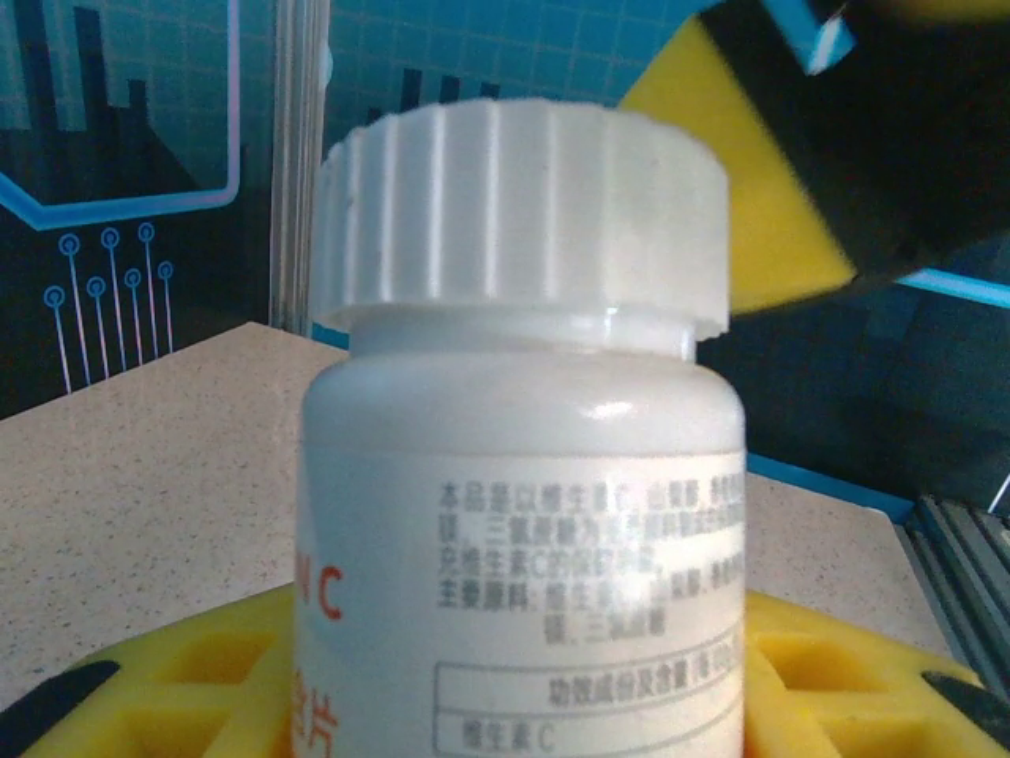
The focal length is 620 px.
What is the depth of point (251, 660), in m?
0.072
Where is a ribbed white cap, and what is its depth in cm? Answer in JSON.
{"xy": [531, 204], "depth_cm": 5.4}
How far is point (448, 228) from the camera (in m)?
0.055
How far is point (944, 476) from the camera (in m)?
0.595
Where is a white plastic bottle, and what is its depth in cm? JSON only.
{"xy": [521, 585], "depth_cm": 4.9}
